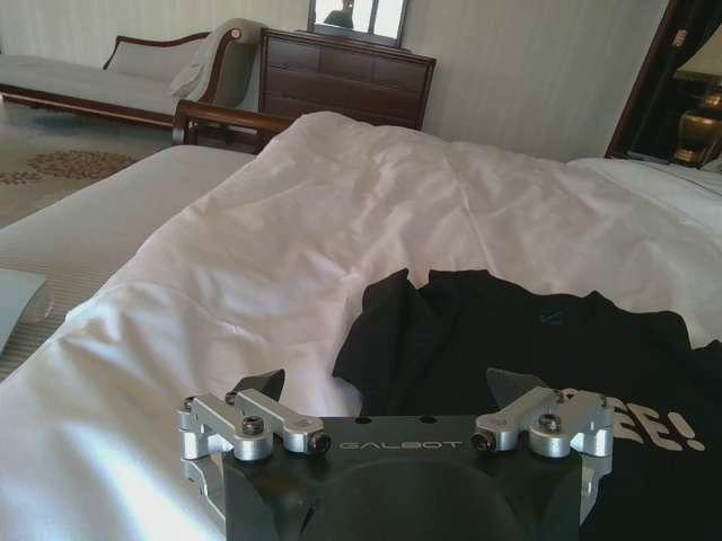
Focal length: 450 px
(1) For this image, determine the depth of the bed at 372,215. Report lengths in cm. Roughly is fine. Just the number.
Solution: 79
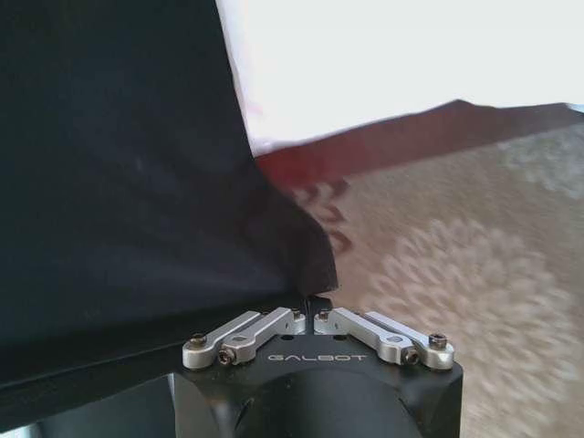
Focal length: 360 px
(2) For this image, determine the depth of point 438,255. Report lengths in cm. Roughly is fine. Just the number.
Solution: 68
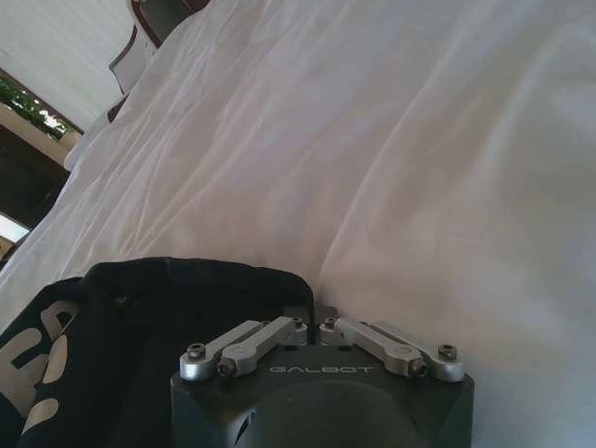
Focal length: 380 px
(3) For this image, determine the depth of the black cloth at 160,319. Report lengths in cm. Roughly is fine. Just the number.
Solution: 25
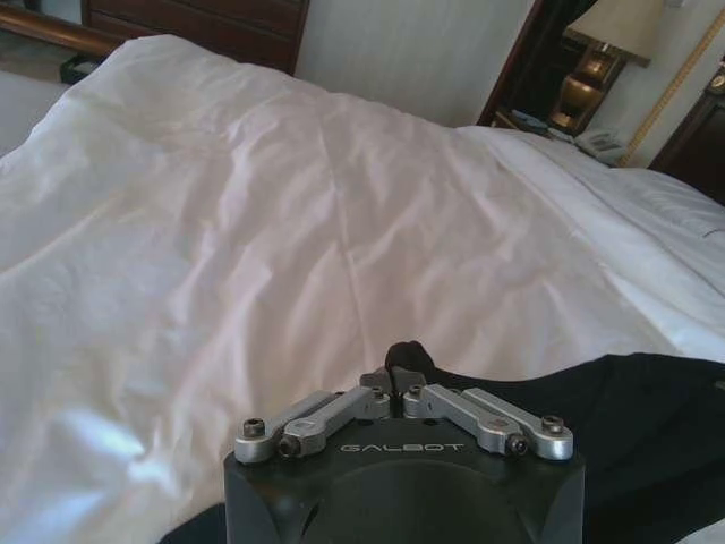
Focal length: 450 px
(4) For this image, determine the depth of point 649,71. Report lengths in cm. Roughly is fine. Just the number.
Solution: 215
